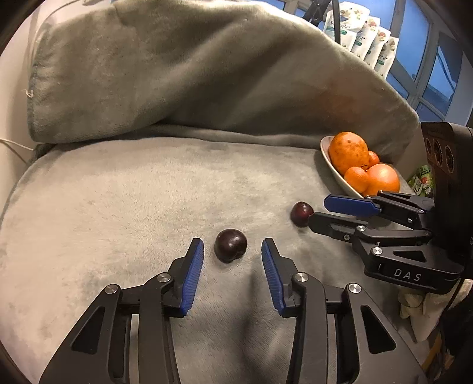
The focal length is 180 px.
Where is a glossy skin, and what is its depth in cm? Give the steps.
Location: (230, 243)
Opposite edges: (214, 252), (245, 237)
Apparent size = √((245 - 214)² + (252 - 237)²) = 34 px
Physical size ≈ 2.5 cm
Distance = focal length · physical size / apparent size = 180 · 2.5 / 34 = 13.2 cm
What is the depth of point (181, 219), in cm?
14.7
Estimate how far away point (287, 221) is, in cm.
17.0
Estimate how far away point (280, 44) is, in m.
0.159
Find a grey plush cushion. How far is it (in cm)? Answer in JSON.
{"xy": [92, 216], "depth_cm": 12.6}
